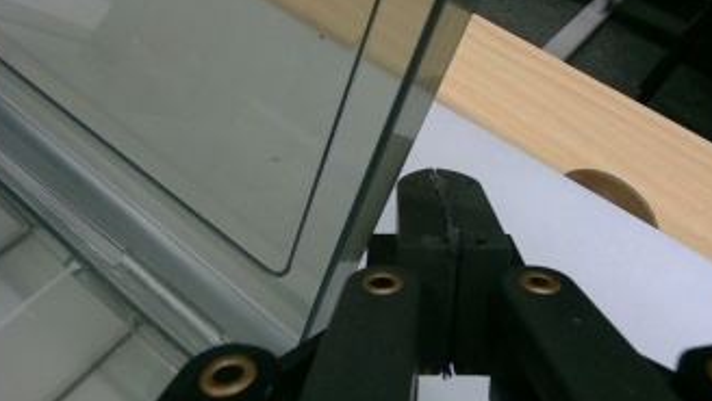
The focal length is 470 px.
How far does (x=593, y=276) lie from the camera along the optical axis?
0.517 ft

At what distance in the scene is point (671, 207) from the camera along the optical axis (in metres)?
0.208

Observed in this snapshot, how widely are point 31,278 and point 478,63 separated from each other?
215 mm

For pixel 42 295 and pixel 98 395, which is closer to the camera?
pixel 42 295

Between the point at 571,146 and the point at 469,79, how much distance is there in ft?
0.205

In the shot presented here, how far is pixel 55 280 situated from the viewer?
0.342 feet

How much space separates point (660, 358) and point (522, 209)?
0.065 meters

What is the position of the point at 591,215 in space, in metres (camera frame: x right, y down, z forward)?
(0.088, 0.006, 0.170)

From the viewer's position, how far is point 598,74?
1207 millimetres

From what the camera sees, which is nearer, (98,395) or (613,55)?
(98,395)

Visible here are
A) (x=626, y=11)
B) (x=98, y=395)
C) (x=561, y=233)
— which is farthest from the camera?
(x=626, y=11)

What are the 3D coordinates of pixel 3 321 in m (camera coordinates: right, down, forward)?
(-0.069, 0.024, 0.100)

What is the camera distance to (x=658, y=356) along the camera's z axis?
0.143m

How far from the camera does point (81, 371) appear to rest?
0.131 metres

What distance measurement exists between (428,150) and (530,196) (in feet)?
0.140

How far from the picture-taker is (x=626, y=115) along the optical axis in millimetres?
236

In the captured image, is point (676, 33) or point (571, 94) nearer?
point (571, 94)

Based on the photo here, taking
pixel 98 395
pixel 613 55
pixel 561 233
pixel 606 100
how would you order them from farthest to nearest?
pixel 613 55, pixel 606 100, pixel 561 233, pixel 98 395

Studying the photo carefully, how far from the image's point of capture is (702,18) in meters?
0.720

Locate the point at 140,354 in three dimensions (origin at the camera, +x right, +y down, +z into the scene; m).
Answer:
(-0.059, 0.042, 0.136)

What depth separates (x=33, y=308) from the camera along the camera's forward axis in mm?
103

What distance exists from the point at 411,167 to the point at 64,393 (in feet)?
0.408

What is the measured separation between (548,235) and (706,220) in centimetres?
10.1
